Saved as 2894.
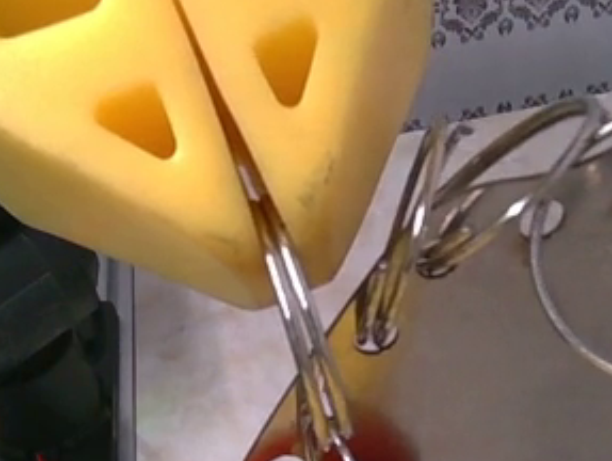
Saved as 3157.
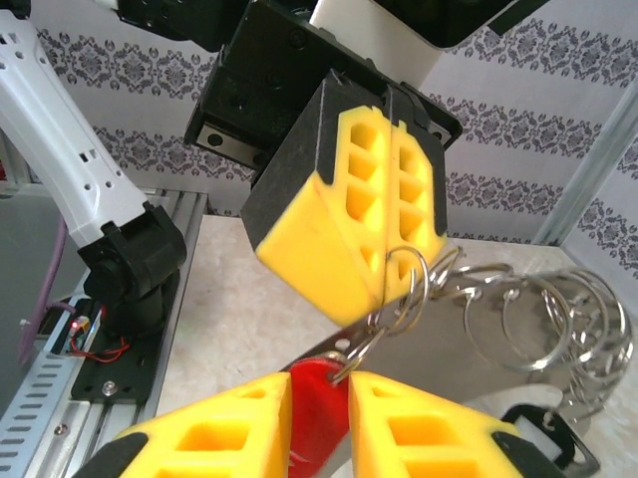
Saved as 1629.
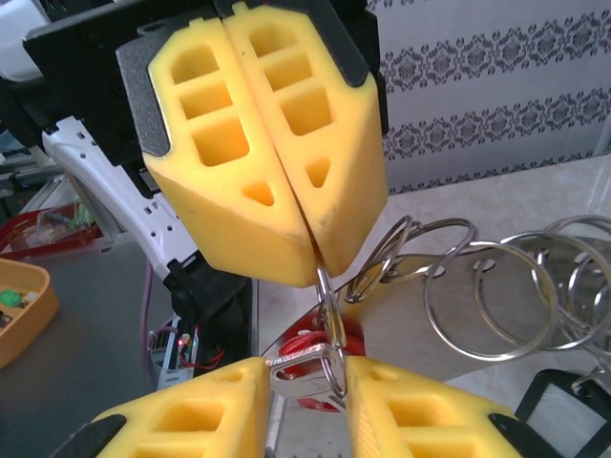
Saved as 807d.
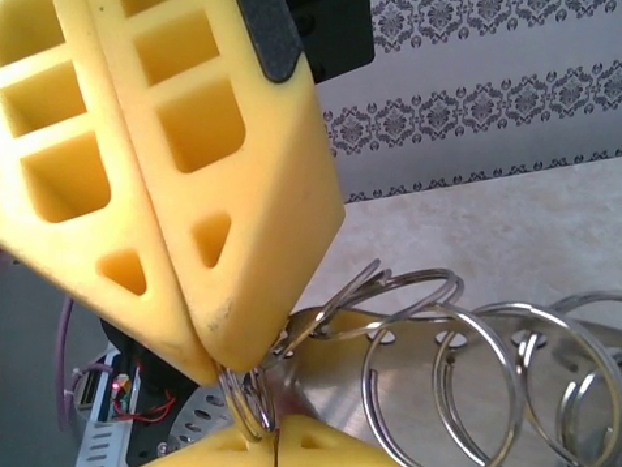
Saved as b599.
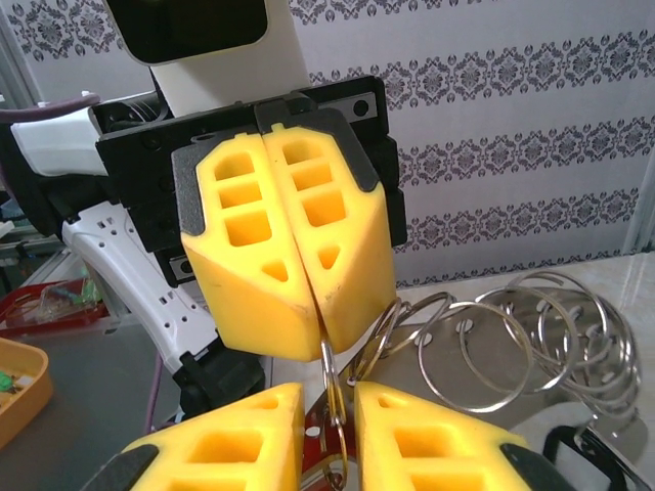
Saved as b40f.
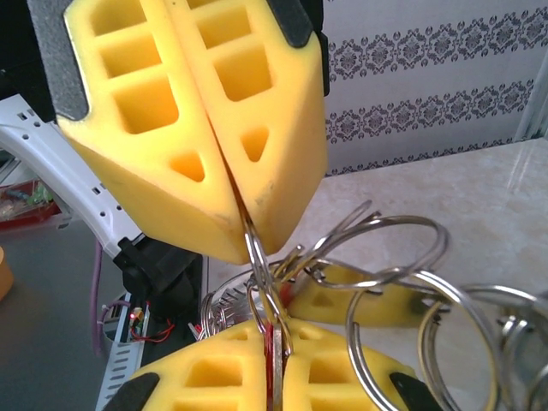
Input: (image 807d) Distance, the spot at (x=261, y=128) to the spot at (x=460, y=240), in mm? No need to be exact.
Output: Roughly 568 mm.
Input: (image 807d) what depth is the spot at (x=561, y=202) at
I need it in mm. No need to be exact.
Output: Roughly 639 mm.
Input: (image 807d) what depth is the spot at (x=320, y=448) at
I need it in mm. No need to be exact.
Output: Roughly 78 mm.
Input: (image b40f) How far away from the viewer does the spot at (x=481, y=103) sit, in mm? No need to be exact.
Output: Roughly 707 mm.
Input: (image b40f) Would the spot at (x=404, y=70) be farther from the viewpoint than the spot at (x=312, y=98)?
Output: Yes.
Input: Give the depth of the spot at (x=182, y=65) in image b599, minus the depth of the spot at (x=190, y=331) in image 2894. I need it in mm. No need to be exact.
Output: -406 mm.
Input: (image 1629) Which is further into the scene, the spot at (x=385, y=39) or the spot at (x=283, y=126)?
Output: The spot at (x=385, y=39).
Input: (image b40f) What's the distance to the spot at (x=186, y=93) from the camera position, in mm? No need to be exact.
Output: Roughly 60 mm.
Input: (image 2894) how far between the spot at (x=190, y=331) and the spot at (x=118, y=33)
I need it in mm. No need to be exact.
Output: Roughly 484 mm.
